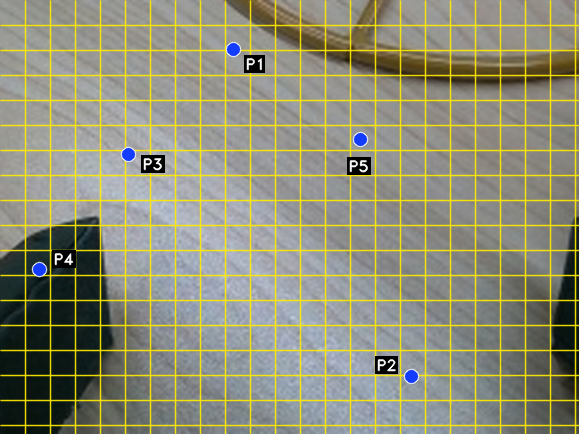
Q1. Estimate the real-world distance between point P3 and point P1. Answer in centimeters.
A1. approx. 3.7 centimeters

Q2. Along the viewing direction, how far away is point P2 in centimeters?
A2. approx. 9.6 centimeters

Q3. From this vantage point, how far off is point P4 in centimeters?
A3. approx. 6.9 centimeters

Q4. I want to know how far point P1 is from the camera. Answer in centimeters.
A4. approx. 13.3 centimeters

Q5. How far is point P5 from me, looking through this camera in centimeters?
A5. approx. 12.0 centimeters

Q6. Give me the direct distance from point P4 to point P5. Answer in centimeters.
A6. approx. 7.3 centimeters

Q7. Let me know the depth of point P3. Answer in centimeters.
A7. approx. 11.8 centimeters

